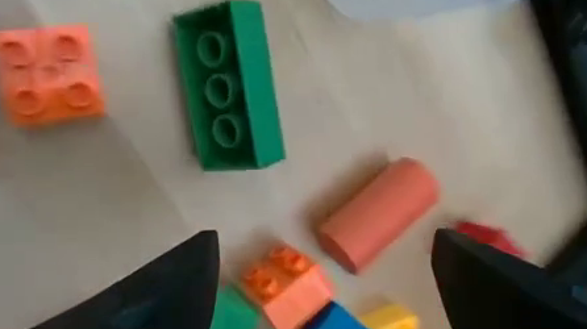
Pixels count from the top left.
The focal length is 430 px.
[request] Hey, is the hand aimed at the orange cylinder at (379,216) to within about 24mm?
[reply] no
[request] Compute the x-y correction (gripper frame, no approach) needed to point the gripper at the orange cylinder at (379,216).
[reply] To center the orange cylinder at (379,216) on the tool axis, the gripper moves 35mm to the right and 32mm down.
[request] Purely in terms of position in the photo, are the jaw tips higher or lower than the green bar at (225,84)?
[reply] The jaw tips are lower in the photo.
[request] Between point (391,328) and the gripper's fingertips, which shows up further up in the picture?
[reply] The gripper's fingertips are further up in the picture.
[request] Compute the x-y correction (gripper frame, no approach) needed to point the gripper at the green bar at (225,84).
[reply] The sideways and vertical offset from the gripper's axis to the green bar at (225,84) is 35mm to the left and 33mm up.
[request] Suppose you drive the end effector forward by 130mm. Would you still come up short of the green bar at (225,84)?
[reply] no
